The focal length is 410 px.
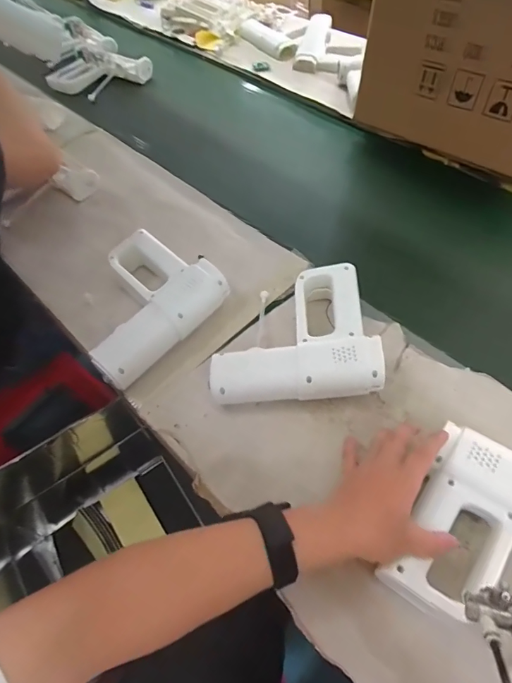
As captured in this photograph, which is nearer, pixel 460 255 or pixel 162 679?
pixel 162 679

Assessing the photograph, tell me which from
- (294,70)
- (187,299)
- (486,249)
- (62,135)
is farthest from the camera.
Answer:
(294,70)

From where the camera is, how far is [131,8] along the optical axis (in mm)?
1581

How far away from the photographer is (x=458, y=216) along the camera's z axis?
2.578 feet

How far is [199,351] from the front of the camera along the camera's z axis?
1.940ft

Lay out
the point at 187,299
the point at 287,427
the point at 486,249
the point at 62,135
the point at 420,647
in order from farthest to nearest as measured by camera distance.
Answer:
the point at 62,135 > the point at 486,249 > the point at 187,299 > the point at 287,427 > the point at 420,647

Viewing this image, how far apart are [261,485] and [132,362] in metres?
0.228

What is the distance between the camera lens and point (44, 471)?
0.965m

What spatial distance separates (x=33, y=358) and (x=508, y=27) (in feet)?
3.412

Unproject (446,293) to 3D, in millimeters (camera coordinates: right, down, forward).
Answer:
(377, -94, 812)

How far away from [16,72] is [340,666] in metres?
1.677

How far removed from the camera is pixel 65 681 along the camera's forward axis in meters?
0.283

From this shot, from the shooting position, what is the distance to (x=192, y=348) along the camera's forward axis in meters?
0.592

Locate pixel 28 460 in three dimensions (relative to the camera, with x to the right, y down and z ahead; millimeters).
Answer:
(-506, 264, 914)

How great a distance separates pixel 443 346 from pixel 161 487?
85.0cm

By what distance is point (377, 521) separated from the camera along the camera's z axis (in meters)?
0.379

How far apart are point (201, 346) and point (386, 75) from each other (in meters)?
0.614

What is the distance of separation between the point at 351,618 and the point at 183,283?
1.445ft

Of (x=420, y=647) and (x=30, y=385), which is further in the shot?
(x=30, y=385)

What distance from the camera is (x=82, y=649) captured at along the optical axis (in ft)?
0.965

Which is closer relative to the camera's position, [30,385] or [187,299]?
[187,299]

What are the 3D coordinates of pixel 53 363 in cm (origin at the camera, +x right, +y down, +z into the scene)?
(-47.8, 5.1, 96.7)

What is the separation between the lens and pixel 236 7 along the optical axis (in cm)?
130.8
